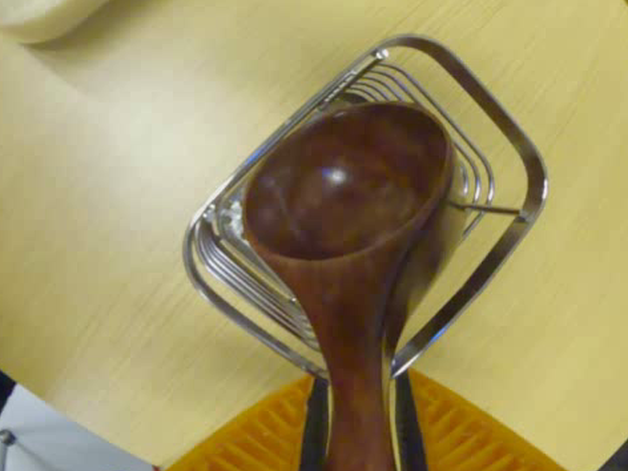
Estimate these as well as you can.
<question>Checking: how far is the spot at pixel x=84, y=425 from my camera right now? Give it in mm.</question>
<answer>Somewhere near 198 mm.</answer>
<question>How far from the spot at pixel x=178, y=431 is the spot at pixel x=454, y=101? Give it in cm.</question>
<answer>That's roughly 25.6 cm.</answer>
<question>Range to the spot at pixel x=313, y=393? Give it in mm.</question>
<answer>Roughly 124 mm from the viewpoint.</answer>
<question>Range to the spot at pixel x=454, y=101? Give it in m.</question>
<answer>I'd estimate 0.208 m.</answer>
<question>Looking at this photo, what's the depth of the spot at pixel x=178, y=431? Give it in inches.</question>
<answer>Roughly 8.2 in.</answer>
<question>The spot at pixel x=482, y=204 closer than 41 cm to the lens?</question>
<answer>yes</answer>
